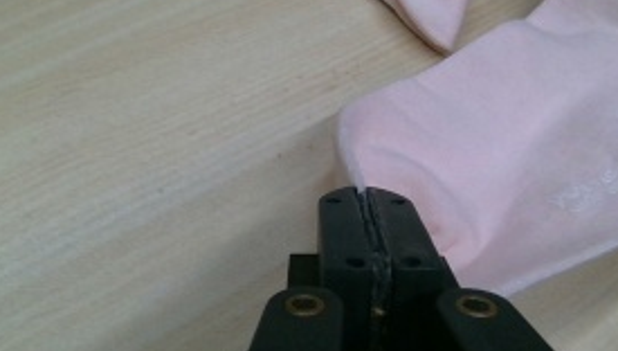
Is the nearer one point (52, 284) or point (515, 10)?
point (52, 284)

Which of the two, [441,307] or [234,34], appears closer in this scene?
[441,307]

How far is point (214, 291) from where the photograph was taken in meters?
0.122

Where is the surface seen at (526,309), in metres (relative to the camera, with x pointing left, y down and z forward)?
(-0.062, 0.038, 0.134)

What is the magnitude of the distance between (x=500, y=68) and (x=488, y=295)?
0.098 m

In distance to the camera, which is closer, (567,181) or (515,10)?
(567,181)

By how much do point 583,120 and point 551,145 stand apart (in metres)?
0.014

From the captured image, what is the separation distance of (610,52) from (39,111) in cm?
17.2

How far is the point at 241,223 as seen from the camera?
0.131 meters

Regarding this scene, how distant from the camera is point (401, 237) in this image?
0.281 ft

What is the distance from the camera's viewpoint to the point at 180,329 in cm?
11.7

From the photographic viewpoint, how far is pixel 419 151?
0.129m

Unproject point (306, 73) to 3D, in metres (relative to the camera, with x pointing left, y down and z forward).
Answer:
(0.001, -0.032, 0.156)

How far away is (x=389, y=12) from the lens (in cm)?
17.3

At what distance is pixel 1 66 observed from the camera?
14.0 cm

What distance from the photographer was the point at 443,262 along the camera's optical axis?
7.9 cm

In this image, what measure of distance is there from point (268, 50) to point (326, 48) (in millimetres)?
19

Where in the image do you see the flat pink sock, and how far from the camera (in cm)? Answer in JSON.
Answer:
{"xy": [585, 147], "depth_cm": 13.0}
